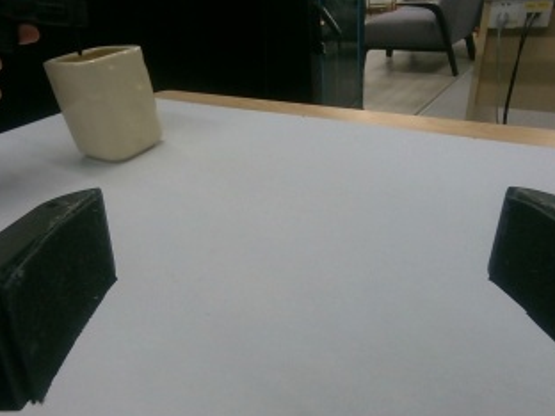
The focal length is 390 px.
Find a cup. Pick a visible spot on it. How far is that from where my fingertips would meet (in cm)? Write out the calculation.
Where the fingertips would meet: pixel (303, 233), depth ~ 11.2 cm
Cup: pixel (100, 80), depth ~ 37.8 cm
Forward = object depth - fingertip depth = 37.8 - 11.2 = 26.6 cm
Right of the fingertips ~ -17.9 cm
Down from the fingertips ~ -13.5 cm
Straight-line distance = sqrt(forward**2 + right**2 + down**2) = sqrt(26.6**2 + (-17.9)**2 + (-13.5)**2) = 34.8 cm
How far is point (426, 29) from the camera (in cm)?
300.1
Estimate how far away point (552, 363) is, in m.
0.171
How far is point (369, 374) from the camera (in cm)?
17.9
